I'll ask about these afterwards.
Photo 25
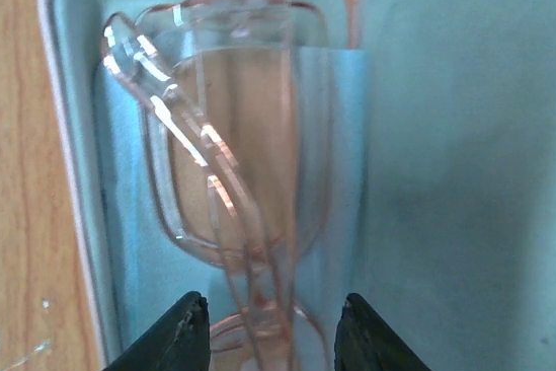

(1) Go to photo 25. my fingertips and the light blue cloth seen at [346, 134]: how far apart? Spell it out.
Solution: five centimetres
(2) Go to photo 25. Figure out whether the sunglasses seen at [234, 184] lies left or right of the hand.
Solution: left
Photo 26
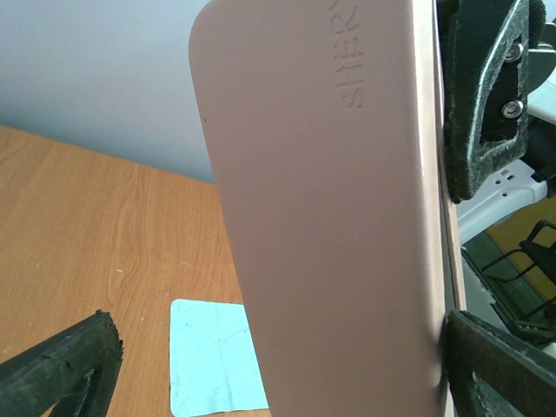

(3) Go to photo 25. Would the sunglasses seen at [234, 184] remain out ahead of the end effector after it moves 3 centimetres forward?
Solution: no
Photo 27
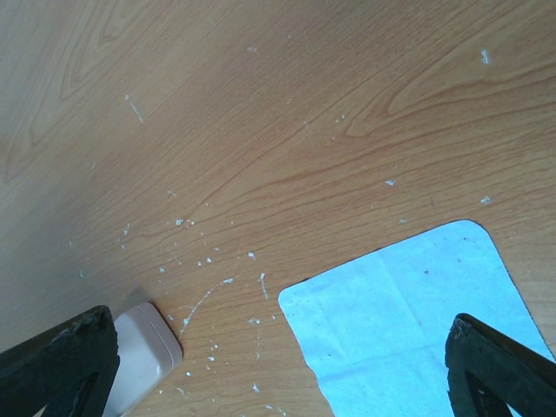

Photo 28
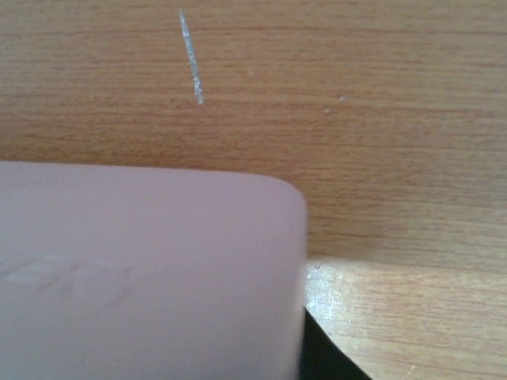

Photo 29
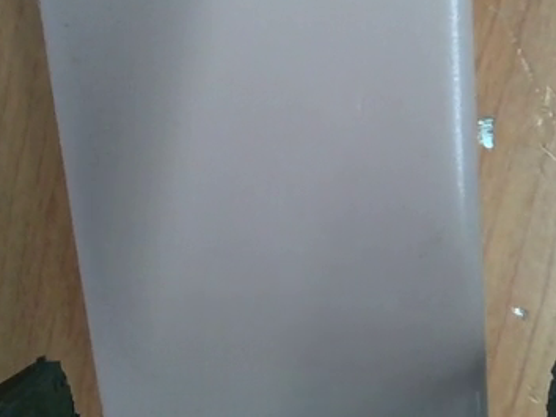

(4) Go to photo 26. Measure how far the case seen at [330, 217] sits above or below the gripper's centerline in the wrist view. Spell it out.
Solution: three centimetres up
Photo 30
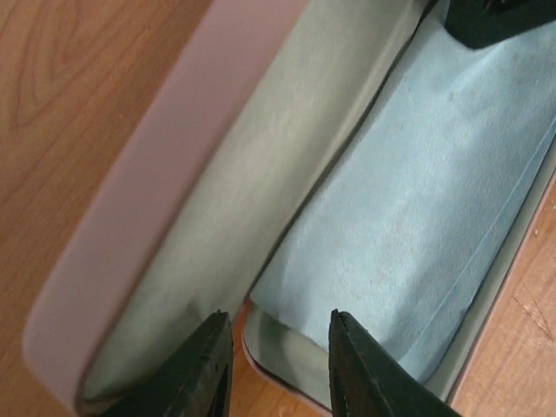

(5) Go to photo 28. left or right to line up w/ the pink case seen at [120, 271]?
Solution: left
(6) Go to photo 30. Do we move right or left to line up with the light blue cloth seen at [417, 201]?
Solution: right
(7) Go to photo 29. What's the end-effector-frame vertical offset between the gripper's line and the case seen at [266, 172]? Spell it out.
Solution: three centimetres up
